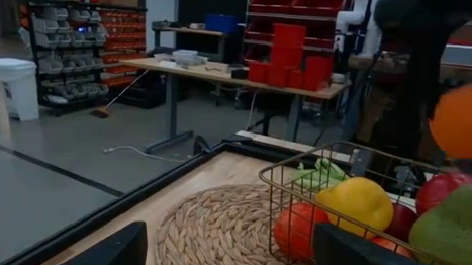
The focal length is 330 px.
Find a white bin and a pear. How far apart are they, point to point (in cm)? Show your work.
White bin: pixel (15, 71), depth ≈ 338.3 cm
Pear: pixel (460, 233), depth ≈ 30.3 cm
Difference across the image ≈ 252.1 cm
Depth difference = 338.3 - 30.3 = 308.0 cm
Distance = sqrt(difference across the image^2 + depth difference^2) = sqrt(252.1^2 + 308.0^2) = 398.0 cm
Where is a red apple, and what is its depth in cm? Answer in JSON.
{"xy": [403, 218], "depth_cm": 41.5}
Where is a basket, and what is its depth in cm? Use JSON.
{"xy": [399, 173], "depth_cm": 69.5}
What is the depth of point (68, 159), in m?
2.84
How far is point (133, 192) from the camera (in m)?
0.58
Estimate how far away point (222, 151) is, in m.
0.83
